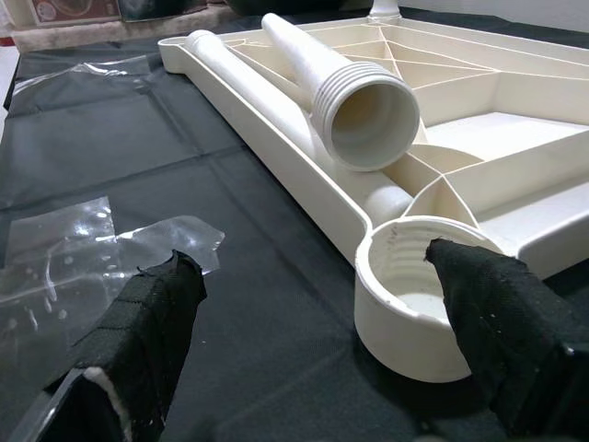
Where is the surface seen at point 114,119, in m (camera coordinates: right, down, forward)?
(-0.180, -0.101, 0.365)

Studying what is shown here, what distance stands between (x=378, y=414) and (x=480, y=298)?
0.237ft

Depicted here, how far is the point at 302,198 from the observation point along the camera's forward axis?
222mm

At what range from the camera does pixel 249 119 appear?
283 millimetres

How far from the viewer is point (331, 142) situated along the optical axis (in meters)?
0.19

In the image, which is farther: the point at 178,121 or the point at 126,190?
the point at 178,121

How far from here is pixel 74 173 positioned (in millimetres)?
280

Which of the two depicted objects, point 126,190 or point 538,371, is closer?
point 538,371

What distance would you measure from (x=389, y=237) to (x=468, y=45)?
0.36m

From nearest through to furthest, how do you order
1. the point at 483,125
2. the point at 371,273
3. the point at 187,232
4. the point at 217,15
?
the point at 371,273, the point at 187,232, the point at 483,125, the point at 217,15

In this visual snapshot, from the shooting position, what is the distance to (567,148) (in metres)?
0.21

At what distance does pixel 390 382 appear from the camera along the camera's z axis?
0.14 metres

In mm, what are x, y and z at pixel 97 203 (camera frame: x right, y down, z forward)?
(-132, -12, 245)

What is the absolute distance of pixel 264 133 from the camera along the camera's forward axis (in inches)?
10.23

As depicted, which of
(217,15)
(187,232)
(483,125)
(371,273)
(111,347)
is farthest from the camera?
(217,15)

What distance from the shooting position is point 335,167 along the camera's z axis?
0.678ft

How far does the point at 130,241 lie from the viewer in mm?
210

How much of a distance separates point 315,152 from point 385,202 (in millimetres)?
59

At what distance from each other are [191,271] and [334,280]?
0.318 feet

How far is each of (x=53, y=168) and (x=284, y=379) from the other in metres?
0.26

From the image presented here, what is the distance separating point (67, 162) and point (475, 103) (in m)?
0.34

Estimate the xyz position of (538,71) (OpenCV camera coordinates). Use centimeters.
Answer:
(22.9, -14.4, 35.5)

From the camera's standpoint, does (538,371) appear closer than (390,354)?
Yes
